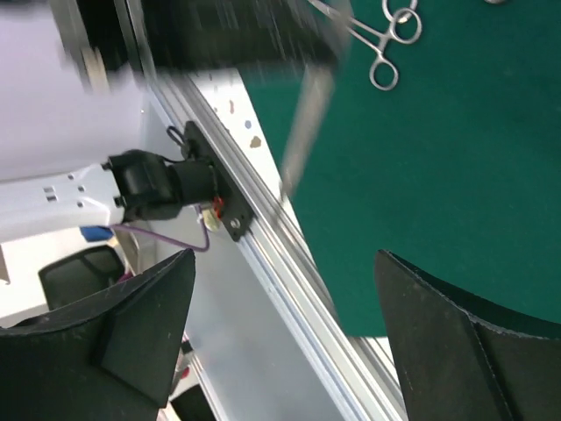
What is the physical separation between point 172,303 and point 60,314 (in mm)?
42

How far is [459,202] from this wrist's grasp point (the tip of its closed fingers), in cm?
15.9

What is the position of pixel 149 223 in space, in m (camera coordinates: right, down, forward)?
(-0.336, 0.018, 0.836)

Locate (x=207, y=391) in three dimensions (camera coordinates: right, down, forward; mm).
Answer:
(-189, 415, 809)

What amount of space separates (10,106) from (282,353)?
0.59 meters

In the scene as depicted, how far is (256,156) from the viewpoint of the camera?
43.0cm

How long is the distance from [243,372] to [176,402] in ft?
2.02

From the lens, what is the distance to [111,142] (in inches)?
28.91

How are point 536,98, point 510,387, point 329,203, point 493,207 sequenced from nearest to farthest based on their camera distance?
point 510,387 < point 536,98 < point 493,207 < point 329,203

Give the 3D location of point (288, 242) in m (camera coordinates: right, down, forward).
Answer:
(0.002, 0.033, 0.425)

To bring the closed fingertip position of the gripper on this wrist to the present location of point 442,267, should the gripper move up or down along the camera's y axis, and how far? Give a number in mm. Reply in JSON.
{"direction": "down", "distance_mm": 22}

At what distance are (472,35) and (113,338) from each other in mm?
249

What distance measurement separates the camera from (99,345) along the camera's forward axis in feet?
0.24

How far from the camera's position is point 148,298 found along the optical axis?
9.9 cm

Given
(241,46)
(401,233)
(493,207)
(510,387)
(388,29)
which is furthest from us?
(401,233)

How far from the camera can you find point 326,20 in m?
0.29

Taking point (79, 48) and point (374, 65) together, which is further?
point (374, 65)

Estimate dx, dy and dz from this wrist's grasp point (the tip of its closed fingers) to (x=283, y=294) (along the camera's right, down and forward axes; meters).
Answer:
(-0.004, 0.085, 0.303)

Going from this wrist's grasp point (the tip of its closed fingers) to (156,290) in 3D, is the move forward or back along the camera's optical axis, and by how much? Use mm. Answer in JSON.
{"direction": "back", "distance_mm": 44}

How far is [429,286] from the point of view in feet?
0.33

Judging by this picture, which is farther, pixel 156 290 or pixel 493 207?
pixel 493 207

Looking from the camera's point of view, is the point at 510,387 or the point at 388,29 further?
the point at 388,29

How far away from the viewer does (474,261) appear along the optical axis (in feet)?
0.81

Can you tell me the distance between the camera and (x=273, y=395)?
545 millimetres

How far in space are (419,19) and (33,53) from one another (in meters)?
0.57

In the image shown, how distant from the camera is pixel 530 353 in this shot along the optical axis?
5.4cm
